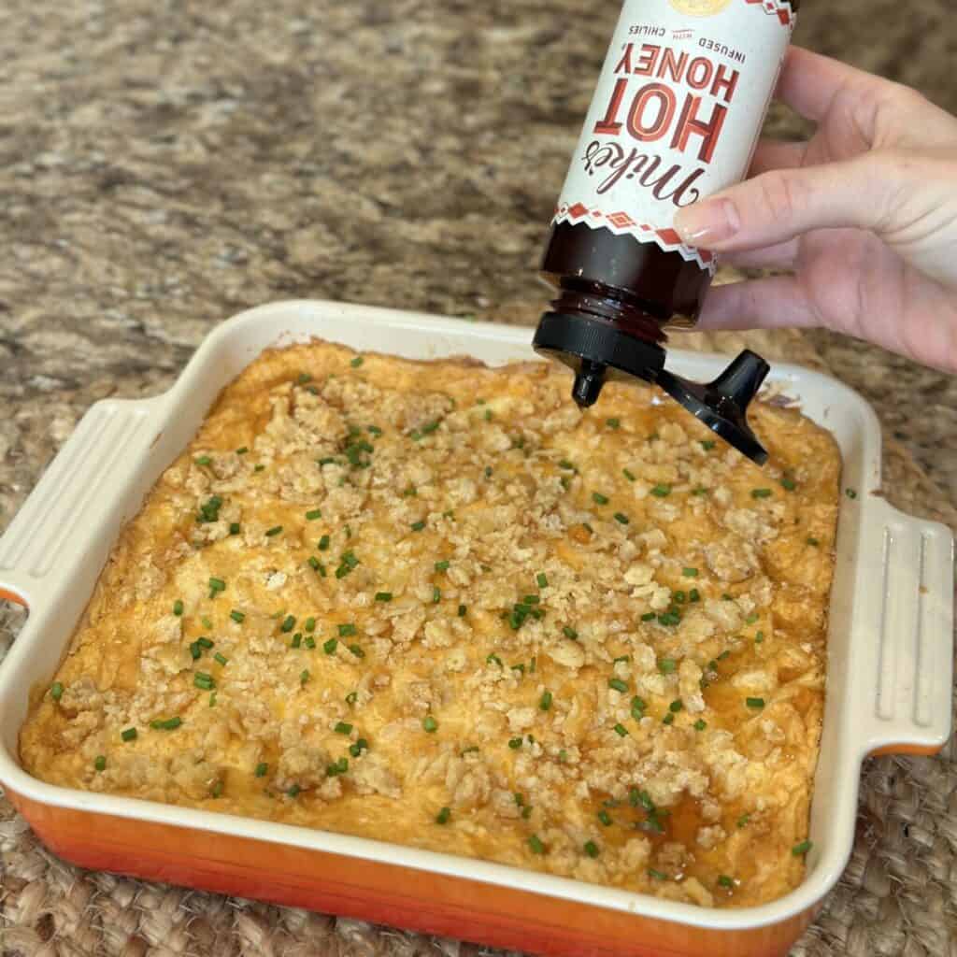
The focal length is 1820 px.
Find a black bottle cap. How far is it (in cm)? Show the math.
Location: (595, 352)
Endpoints: (535, 334), (660, 371)
Size in the image = √((660 − 535)² + (371 − 334)²) = 130 px
Actual size ≈ 3.8 cm
Depth = focal length × actual size / size in the image = 1820 × 3.8 / 130 = 53.2 cm
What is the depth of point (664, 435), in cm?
64.3
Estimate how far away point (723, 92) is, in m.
0.523
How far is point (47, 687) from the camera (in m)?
0.554
